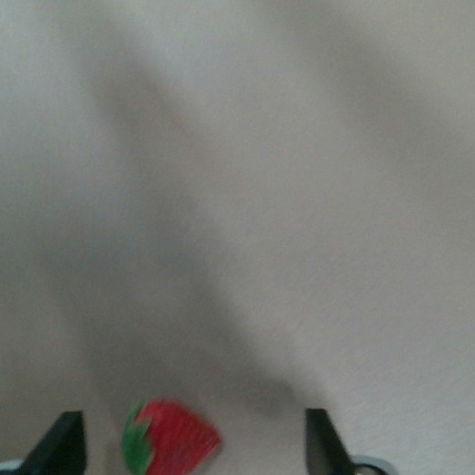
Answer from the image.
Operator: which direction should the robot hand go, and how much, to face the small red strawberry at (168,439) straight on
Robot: 1.2 centimeters to the left and 1.1 centimeters down in the gripper frame.
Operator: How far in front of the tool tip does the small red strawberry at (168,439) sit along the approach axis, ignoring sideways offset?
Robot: 1.0 centimeters forward.
